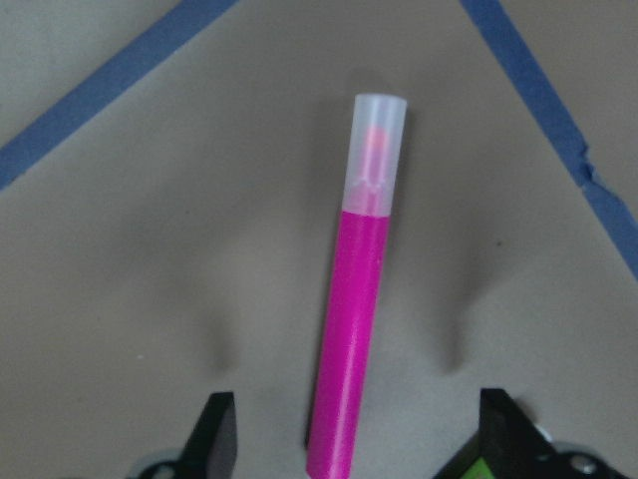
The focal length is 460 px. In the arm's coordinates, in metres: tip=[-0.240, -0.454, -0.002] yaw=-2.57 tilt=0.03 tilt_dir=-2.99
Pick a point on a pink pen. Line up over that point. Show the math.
Pink pen: at (380, 114)
Where the gripper would land: (355, 406)
Gap right in the image ≈ 0.009 m
Gap up in the image ≈ 0.097 m
Image right, in the arm's axes = (cos(yaw), sin(yaw)) = (cos(-2.57), sin(-2.57)) = (-0.841, -0.541)
Image up, in the arm's axes = (-sin(yaw), cos(yaw)) = (0.541, -0.841)
Move = gap right × image right + gap up × image up = 0.009 × (-0.841, -0.541) + 0.097 × (0.541, -0.841) = (0.045, -0.086) m
Target = tip + move = (-0.240, -0.454) + (0.045, -0.086) = (-0.195, -0.540) m
Length of the move = √(0.045² + (-0.086)²) = 0.097 m
Lined up before moving (within 0.02 m)? 0.097 ≥ 0.02, so no
